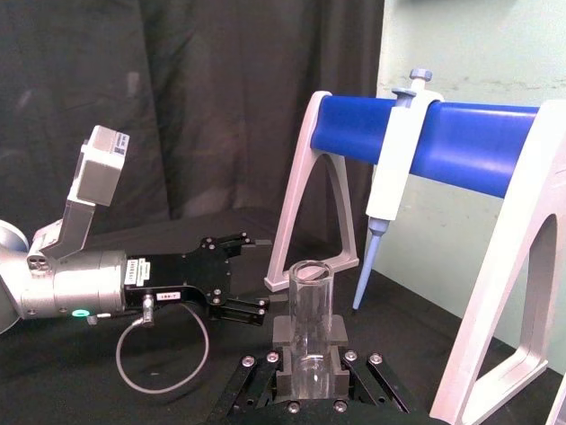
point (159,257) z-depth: 34.6 centimetres
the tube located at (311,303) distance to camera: 13.4 centimetres
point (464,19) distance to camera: 66.6 centimetres
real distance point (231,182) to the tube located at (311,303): 71.2 centimetres
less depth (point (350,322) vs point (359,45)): point (350,322)
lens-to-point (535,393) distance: 35.4 centimetres
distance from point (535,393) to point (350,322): 19.9 centimetres
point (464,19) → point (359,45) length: 20.1 centimetres
